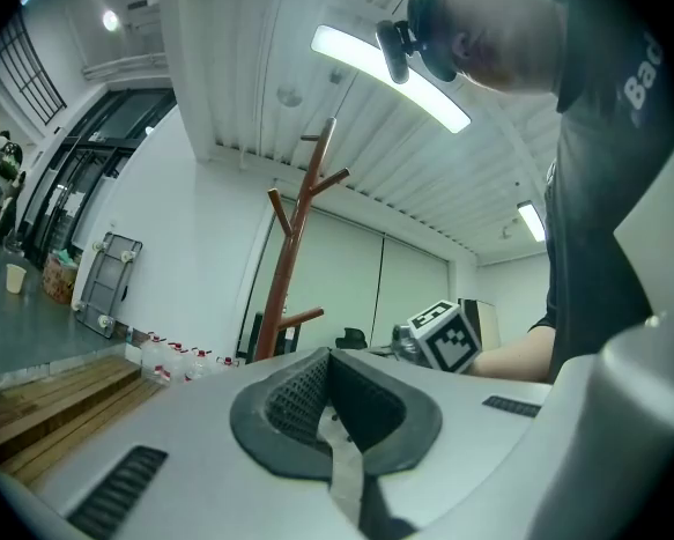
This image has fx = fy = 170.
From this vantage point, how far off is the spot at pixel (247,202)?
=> 1.94 meters
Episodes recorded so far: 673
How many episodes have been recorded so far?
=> 673 episodes
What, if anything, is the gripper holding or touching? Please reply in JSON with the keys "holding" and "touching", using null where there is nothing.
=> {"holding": null, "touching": null}
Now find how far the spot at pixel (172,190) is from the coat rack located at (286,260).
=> 2.48 meters
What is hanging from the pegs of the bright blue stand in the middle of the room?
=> The stand is reddish-brown, and its pegs appear empty.
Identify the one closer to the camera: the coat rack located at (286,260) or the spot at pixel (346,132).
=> the coat rack located at (286,260)
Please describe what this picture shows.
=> A wide-angle view from a gripper shows a white-walled room with a reddish-brown wooden stand with pegs, a person in a dark shirt and cap, and a cube bearing black-and-white marker patterns.
